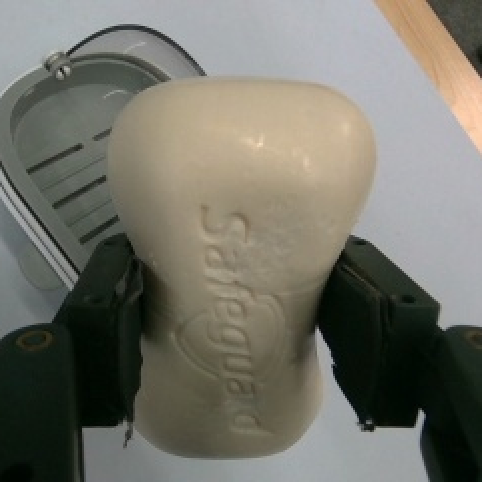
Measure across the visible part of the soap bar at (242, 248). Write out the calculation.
Actual span ≈ 7.9 cm
Opposite edges: (242, 79), (242, 456)
Apparent span = 456 − 79 = 377 px
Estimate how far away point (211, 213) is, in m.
0.08
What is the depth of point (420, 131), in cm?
25.8
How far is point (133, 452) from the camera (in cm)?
19.3
